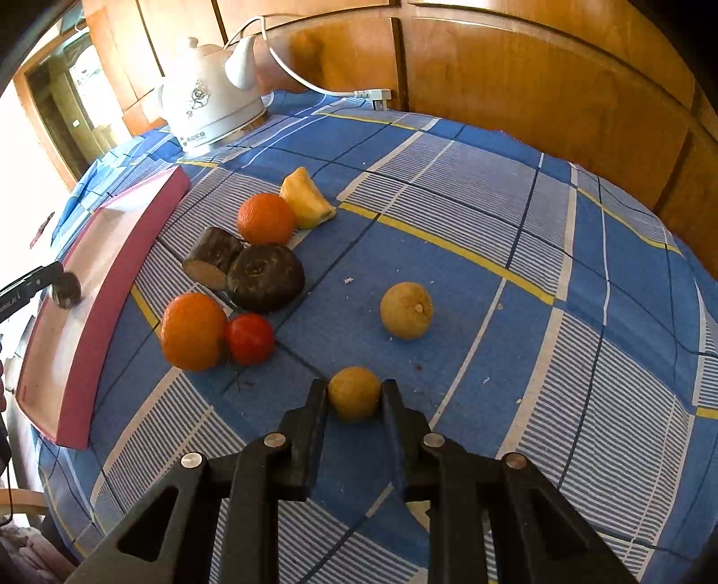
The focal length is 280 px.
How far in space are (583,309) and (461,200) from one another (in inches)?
4.67

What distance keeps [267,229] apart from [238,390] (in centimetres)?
9.5

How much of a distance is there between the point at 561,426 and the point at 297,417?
0.127 m

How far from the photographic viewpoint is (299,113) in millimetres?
329

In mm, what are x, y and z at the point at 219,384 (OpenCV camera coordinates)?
(-73, 38, 135)

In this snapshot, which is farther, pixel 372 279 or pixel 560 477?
pixel 372 279

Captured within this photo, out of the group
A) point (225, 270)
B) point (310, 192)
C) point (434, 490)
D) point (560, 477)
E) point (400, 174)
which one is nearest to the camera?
point (434, 490)

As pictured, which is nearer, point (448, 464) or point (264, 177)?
point (448, 464)

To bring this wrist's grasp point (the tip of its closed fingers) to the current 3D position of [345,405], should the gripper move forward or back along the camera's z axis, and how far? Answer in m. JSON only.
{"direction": "back", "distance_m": 0.020}

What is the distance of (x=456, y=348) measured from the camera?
0.434 feet

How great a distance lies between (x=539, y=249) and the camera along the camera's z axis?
155mm

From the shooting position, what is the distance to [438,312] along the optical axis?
0.472ft

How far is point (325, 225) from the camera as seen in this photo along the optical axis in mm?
187

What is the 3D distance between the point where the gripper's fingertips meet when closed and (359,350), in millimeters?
20

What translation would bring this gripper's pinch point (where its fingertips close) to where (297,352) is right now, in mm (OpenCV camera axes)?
(-30, -17, 12)

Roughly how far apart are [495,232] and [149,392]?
25.0cm

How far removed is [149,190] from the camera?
0.249 m

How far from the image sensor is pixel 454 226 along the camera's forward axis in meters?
0.172

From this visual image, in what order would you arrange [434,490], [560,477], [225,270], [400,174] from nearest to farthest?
[434,490] < [560,477] < [225,270] < [400,174]

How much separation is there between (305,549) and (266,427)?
64mm

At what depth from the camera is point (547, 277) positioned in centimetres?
14.4

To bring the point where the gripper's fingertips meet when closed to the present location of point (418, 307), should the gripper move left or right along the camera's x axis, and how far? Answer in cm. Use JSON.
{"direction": "right", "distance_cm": 2.9}

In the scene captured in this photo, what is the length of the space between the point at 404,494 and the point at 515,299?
0.409 feet

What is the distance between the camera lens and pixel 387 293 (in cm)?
13.2

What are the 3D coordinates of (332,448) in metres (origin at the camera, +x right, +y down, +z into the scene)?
(-0.009, 0.061, 0.115)

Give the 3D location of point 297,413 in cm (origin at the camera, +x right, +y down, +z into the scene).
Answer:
(-2.0, 3.6, 9.4)

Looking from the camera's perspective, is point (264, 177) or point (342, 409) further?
point (264, 177)
